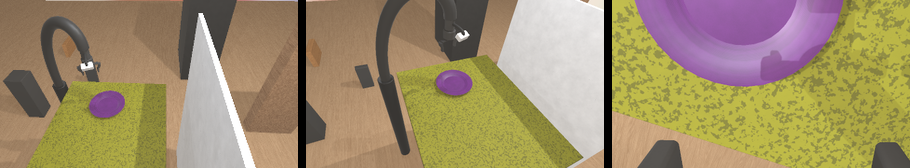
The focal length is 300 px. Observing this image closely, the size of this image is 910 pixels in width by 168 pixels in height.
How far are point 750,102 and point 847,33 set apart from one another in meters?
0.147

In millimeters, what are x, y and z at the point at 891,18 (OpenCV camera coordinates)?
(147, -74, 332)

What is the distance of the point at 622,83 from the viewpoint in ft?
1.274

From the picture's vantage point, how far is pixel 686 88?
386 mm

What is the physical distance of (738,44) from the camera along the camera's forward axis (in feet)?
1.156

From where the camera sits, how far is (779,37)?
344 millimetres

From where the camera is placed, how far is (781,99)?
1.263 ft

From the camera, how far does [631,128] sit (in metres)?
1.574

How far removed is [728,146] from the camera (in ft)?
1.383

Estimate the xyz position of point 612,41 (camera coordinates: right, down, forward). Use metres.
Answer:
(-0.175, -0.050, 0.365)

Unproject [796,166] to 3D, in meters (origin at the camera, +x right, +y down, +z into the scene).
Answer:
(0.052, 0.120, 0.430)

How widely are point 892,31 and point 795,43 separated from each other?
0.113 metres

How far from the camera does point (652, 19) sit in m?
0.335

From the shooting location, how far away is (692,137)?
1.576 metres
